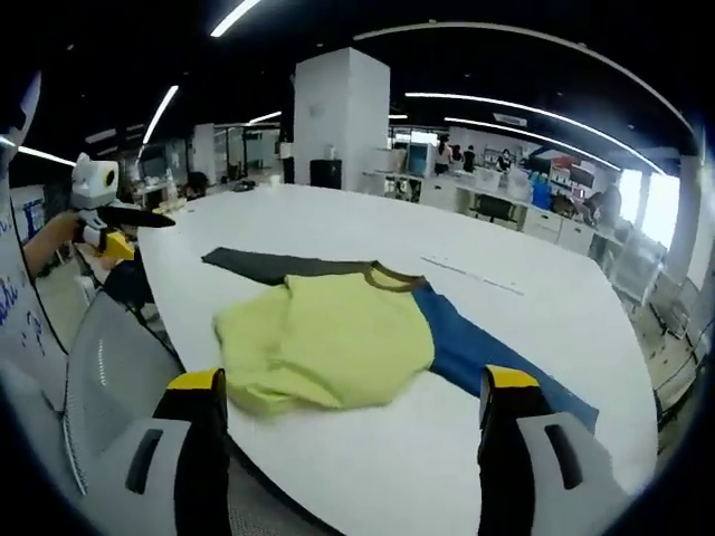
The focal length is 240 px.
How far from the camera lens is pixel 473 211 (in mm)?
2977

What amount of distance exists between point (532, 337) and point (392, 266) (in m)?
0.364

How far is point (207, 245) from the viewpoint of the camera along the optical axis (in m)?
0.679

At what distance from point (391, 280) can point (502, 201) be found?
10.227 feet

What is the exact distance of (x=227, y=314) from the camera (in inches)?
14.33

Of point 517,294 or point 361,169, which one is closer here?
point 517,294

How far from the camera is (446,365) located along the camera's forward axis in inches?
11.78

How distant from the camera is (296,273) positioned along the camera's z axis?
1.711ft

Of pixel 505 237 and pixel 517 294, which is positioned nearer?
pixel 517 294

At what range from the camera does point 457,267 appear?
575 mm

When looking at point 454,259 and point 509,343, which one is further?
point 454,259

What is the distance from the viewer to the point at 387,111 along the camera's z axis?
10.071ft

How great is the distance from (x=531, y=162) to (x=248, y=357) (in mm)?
6797

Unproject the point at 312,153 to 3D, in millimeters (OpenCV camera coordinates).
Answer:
(-559, -1646, 3061)

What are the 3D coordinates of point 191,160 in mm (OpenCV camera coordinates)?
(-4927, -3356, 5501)

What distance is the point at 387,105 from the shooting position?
3.026 meters

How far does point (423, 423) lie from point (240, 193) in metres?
1.697

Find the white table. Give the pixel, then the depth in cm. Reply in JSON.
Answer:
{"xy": [514, 302], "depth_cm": 43.5}
